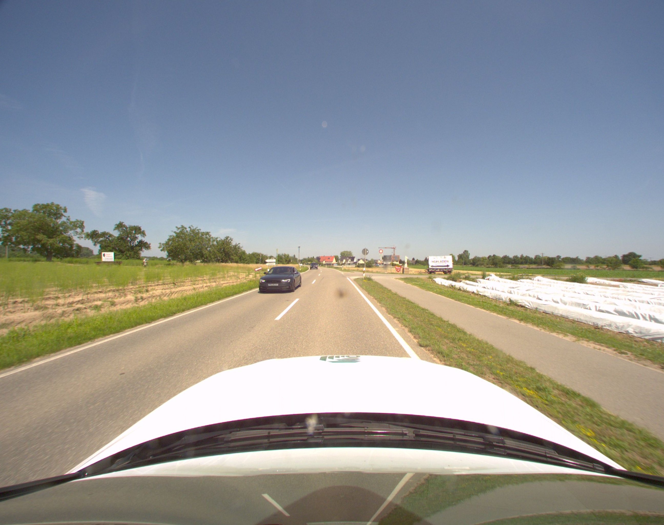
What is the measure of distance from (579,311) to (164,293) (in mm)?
18449

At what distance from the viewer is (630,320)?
7747 millimetres

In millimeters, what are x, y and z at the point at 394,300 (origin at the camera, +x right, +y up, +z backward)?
(2367, -1601, -10221)

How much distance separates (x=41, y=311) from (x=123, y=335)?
5363mm

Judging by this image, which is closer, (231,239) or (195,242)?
(195,242)

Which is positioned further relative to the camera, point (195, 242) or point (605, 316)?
point (195, 242)

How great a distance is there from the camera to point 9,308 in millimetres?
8562

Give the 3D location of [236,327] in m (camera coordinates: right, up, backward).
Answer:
(-2.40, -1.58, -5.95)

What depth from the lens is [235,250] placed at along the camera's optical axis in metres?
65.6

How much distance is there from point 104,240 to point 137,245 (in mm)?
7833

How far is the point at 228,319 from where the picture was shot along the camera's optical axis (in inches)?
268

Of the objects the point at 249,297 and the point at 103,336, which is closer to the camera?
the point at 103,336

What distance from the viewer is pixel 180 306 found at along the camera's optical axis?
8.43m

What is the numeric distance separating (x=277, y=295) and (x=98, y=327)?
6.60 m

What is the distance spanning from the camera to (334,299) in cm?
1041

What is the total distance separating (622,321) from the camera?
7.95m

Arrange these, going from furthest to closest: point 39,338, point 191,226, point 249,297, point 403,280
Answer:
1. point 191,226
2. point 403,280
3. point 249,297
4. point 39,338

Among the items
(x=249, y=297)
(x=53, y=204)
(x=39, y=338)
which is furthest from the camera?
(x=53, y=204)

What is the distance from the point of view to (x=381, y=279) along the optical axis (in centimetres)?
2498

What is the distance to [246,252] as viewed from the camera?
2782 inches

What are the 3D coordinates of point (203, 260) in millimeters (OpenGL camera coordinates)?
(-27857, 227, -52019)

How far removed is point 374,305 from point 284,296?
15.4ft

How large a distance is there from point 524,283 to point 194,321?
2436 centimetres
